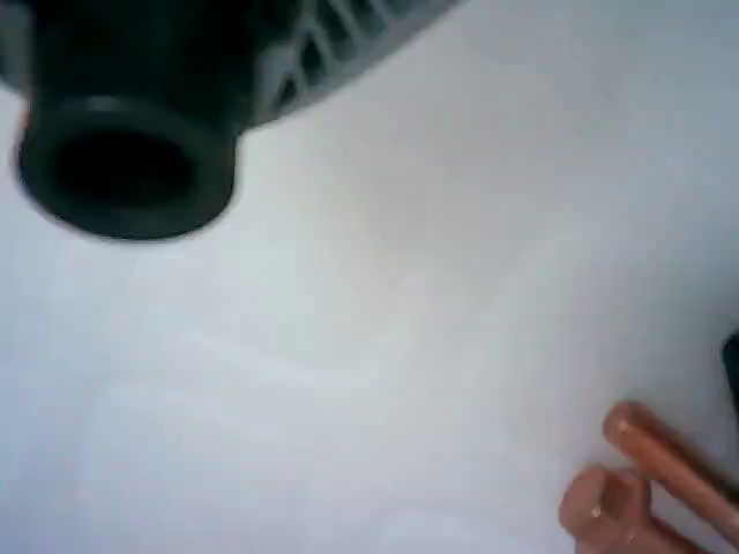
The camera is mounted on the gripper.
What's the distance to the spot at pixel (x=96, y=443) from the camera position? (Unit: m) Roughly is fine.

~0.18m

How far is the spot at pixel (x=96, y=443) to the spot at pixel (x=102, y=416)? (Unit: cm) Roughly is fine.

~1cm

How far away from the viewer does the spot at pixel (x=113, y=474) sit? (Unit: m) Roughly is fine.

~0.17m

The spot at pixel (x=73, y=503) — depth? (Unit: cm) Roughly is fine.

~17cm

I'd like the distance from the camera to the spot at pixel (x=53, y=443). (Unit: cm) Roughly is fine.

~17cm

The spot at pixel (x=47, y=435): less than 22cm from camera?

yes

